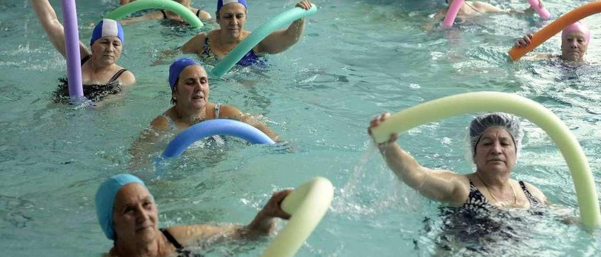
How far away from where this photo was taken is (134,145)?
7.60 m

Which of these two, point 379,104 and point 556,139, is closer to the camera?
point 556,139

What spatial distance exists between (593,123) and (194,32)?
6.36 m

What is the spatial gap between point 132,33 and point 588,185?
893cm

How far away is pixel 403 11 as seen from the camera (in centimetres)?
1432

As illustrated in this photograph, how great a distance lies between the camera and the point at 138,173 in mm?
7113

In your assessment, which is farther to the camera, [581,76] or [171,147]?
[581,76]

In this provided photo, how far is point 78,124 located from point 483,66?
5.40 m

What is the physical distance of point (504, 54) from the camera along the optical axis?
11.3m

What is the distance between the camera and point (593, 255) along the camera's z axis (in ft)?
19.1

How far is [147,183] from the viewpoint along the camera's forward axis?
6934 millimetres

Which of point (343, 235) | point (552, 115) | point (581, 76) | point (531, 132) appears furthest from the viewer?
point (581, 76)

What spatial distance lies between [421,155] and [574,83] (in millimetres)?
3188

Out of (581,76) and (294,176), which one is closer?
(294,176)

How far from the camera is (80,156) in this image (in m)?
7.83

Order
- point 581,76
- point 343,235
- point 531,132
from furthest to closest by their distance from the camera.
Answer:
point 581,76, point 531,132, point 343,235

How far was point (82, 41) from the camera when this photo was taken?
12461mm

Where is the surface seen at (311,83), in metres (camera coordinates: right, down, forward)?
(0.13, -0.58, 10.16)

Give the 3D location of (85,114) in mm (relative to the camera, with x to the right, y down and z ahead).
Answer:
(-2361, -157, 8789)

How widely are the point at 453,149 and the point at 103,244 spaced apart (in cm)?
374

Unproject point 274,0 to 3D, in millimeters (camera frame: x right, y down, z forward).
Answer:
(-497, -2493, 15523)

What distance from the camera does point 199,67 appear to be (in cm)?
759

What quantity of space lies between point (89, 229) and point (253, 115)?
2.76 meters
